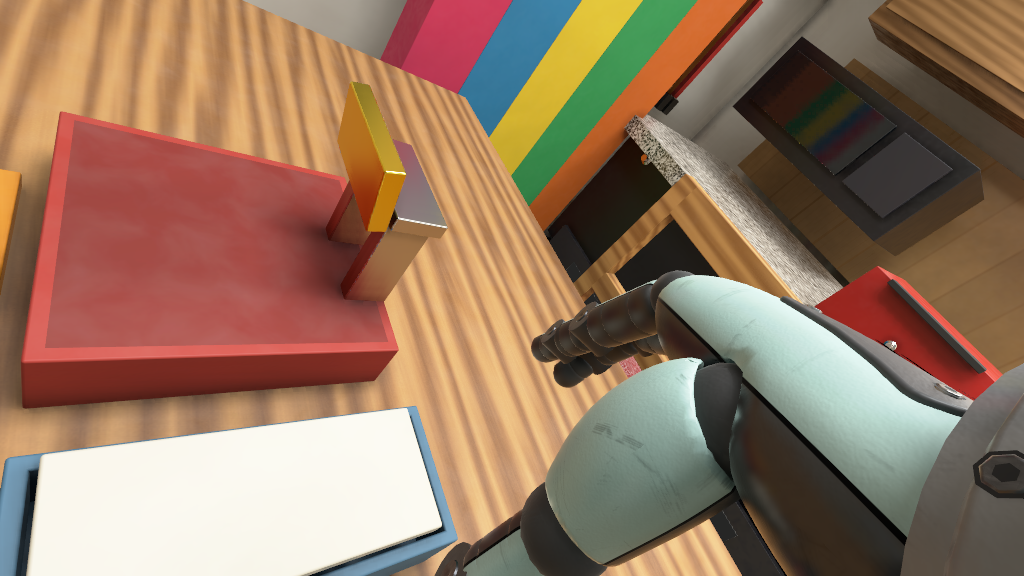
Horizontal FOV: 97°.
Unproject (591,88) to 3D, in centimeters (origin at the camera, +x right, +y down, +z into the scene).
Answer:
(25.5, -63.9, 146.9)

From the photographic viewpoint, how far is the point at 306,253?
0.467 m

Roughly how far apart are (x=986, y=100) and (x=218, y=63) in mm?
2208

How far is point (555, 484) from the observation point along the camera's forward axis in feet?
0.275

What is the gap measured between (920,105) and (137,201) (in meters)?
2.663

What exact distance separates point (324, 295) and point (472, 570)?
39.7 cm

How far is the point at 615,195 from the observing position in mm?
1806

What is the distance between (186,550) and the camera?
0.261 meters

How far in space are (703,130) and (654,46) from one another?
1.370 m

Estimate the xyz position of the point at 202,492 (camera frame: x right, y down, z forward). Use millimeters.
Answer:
(-191, 126, 283)

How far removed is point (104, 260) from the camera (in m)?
0.348

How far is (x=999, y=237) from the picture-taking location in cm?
166.6

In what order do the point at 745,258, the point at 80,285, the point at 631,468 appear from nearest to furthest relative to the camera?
the point at 631,468 → the point at 80,285 → the point at 745,258

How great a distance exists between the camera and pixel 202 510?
0.909 feet

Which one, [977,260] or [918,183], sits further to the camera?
[977,260]

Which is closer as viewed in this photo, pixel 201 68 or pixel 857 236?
pixel 201 68

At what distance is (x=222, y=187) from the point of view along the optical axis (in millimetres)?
458

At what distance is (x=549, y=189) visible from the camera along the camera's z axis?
1.793 m

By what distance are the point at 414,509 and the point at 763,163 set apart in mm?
2457

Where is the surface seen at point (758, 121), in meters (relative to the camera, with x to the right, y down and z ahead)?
(0.924, -0.624, 1.718)

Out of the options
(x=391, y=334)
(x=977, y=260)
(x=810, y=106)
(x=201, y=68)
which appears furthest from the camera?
(x=977, y=260)

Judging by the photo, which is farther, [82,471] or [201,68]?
[201,68]

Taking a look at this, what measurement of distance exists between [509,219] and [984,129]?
2116mm
